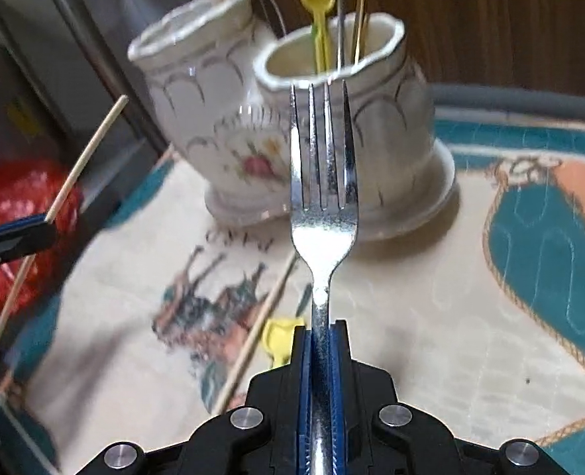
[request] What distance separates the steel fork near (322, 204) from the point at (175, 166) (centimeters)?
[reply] Just about 29.0 centimeters.
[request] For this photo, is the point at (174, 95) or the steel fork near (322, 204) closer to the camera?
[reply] the steel fork near (322, 204)
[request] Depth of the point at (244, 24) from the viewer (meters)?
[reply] Maybe 0.206 meters.
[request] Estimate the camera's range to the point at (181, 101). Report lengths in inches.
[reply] Roughly 8.5 inches.
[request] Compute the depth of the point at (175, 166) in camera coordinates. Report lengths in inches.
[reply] It's about 15.6 inches away.
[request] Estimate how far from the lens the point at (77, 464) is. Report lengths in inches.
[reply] The camera is 8.4 inches from the point at (77, 464).
